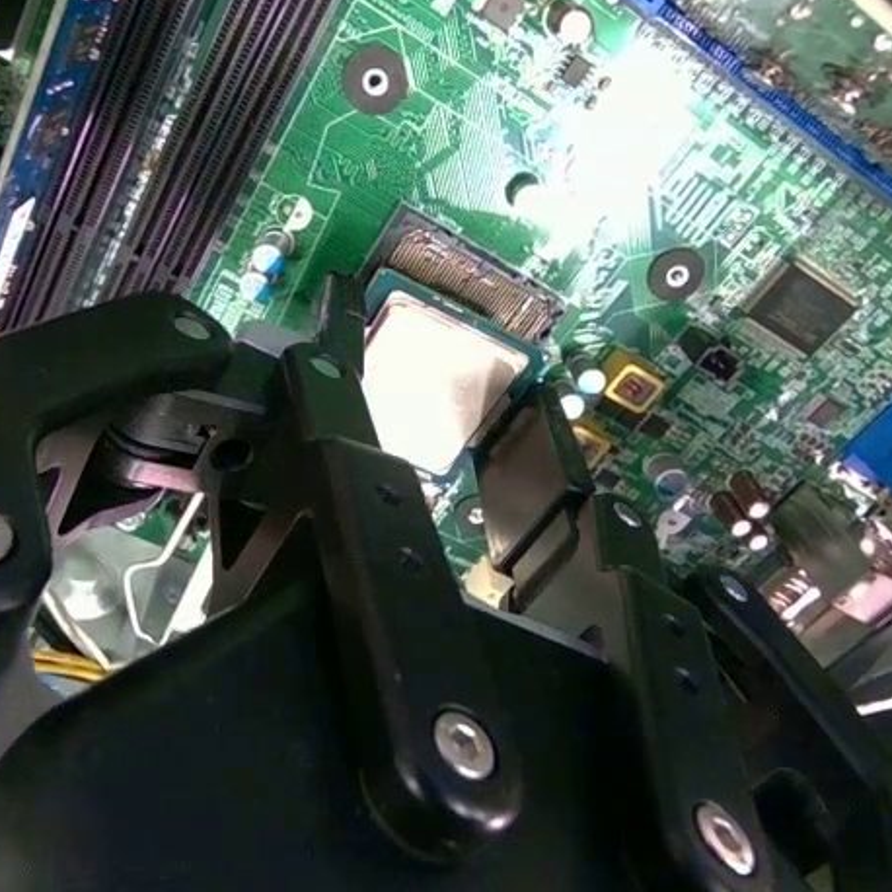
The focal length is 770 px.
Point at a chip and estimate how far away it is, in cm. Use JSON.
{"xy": [795, 306], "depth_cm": 16.6}
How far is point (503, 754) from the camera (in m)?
0.07
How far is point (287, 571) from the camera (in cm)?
9.2
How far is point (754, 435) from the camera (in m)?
0.19
